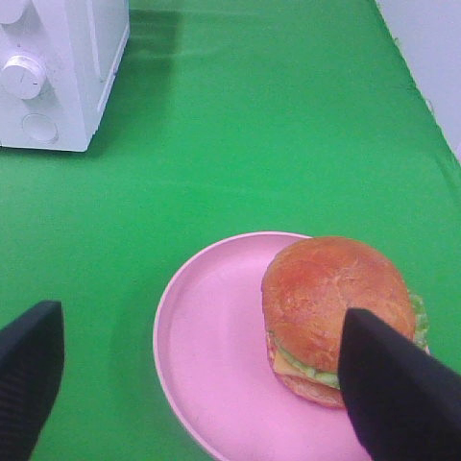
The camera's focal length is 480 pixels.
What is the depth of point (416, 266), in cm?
46.1
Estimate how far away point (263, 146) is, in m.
0.577
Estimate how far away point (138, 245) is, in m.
0.457
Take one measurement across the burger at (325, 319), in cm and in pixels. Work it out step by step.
Real size ~ 10.9 cm
Opposite edges: (269, 357), (397, 271)
Size in the image = sqrt((397 - 269)**2 + (357 - 271)**2) = 154 px
